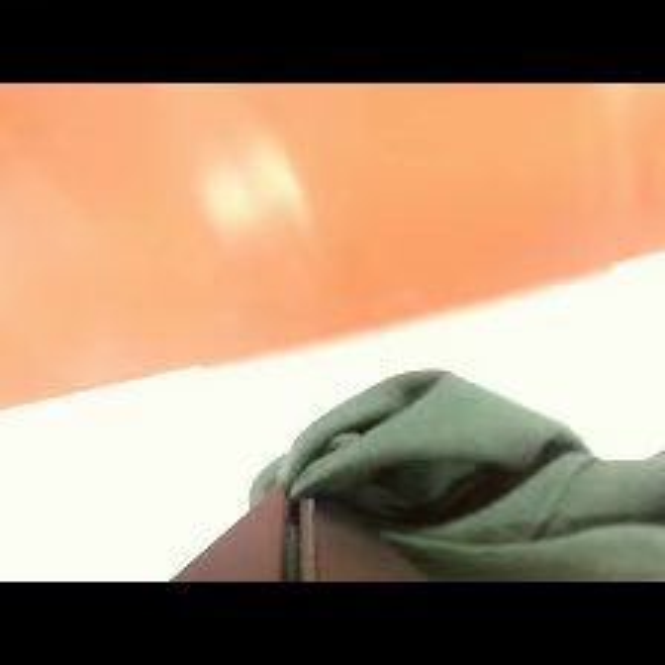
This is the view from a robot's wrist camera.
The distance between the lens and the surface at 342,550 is 15 centimetres.
